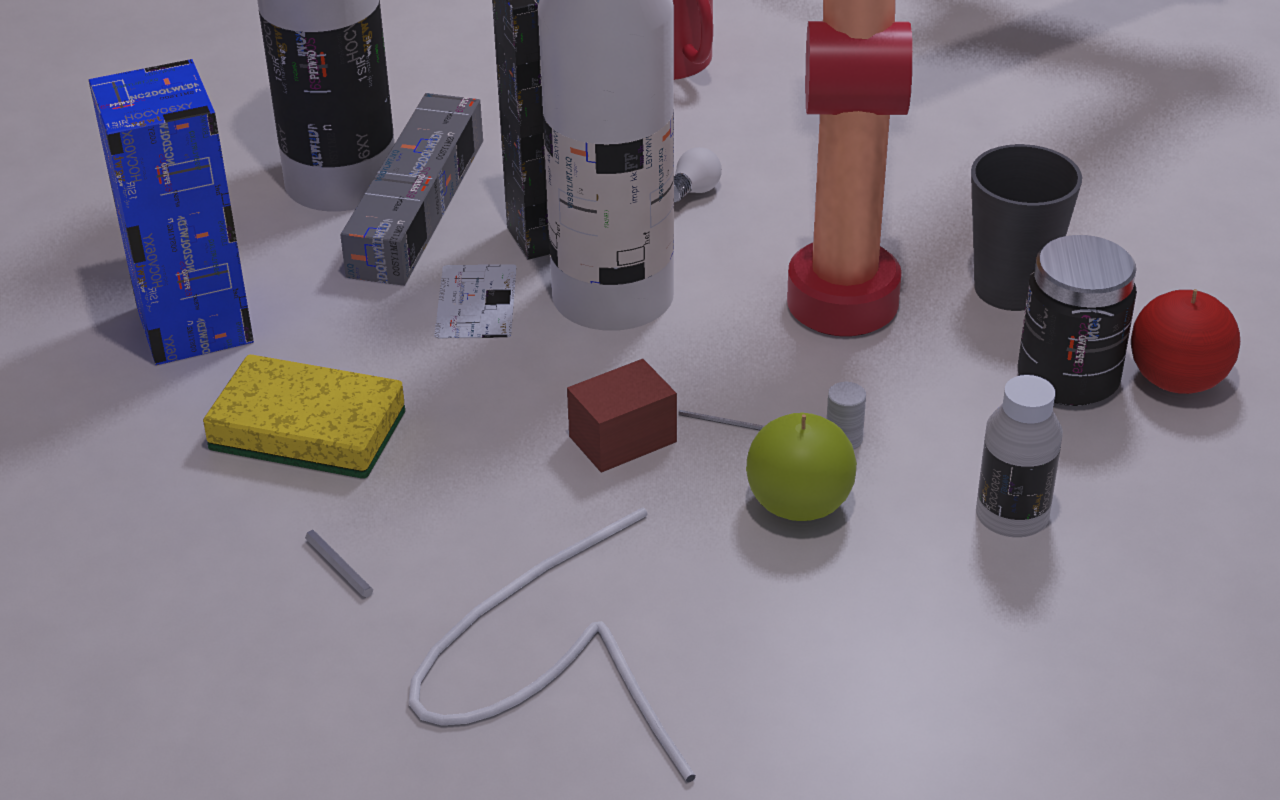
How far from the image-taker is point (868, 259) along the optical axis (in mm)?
1419

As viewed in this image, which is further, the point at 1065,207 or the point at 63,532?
the point at 1065,207

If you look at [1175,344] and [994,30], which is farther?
[994,30]

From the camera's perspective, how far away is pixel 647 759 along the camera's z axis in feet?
3.768

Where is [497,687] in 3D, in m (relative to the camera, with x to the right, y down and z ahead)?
(-0.083, 0.167, 1.191)

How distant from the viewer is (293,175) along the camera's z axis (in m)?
1.559

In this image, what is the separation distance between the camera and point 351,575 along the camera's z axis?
1253 mm

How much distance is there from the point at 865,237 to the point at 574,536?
0.300 m

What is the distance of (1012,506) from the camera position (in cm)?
126.6

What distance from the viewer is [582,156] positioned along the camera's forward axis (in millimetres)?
1359

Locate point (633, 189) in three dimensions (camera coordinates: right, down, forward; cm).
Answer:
(-0.4, -14.1, 137.5)

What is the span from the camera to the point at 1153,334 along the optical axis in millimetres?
1355

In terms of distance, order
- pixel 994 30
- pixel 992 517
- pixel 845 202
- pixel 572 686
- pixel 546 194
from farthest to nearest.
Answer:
pixel 994 30 → pixel 546 194 → pixel 845 202 → pixel 992 517 → pixel 572 686

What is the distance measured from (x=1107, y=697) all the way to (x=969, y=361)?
31.1 cm

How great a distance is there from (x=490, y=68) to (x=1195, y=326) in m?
0.661

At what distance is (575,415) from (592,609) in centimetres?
15.3

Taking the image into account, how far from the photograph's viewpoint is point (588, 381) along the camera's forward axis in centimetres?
133.8

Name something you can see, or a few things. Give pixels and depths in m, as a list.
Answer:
- cylinder (848, 410): 1.324 m
- sponge (305, 416): 1.338 m
